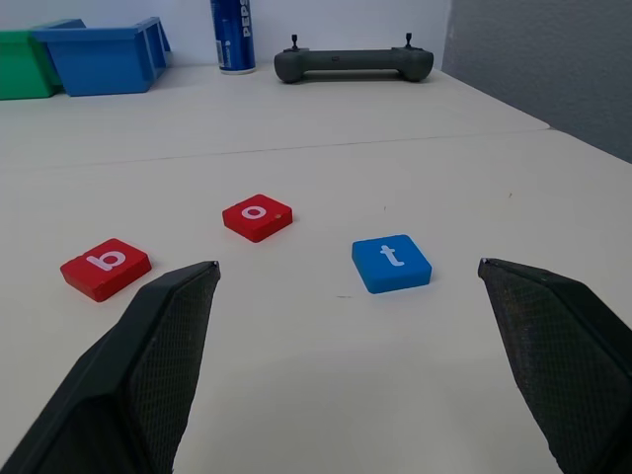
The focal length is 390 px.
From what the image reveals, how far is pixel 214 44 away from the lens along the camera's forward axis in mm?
654

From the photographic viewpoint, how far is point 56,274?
20.1 cm

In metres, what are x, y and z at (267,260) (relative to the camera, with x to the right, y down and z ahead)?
(-0.023, 0.012, 0.210)

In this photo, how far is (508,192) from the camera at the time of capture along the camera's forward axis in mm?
269

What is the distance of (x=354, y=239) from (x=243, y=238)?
2.51 inches

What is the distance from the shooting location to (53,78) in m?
0.496

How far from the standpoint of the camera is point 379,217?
0.243 meters

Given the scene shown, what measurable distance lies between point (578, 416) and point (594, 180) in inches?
11.13

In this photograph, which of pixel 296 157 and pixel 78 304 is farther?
pixel 296 157

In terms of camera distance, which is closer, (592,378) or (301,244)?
(592,378)

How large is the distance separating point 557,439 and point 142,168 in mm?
309

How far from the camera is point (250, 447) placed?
119 mm

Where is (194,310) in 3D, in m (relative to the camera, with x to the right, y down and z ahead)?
(-0.025, 0.016, 0.085)

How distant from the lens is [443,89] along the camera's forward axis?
50.9 centimetres

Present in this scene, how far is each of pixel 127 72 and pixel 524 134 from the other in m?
0.466

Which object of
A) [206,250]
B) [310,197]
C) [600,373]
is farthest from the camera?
[310,197]

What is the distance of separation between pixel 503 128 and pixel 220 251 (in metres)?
0.315

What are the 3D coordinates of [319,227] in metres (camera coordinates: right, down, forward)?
(0.005, -0.006, 0.236)

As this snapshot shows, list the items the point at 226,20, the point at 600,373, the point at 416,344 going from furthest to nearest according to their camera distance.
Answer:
1. the point at 226,20
2. the point at 416,344
3. the point at 600,373

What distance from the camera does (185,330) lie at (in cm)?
7.8

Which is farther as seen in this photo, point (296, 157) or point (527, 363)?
point (296, 157)

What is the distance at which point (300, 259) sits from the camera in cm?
21.0

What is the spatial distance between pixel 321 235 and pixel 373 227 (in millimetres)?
32
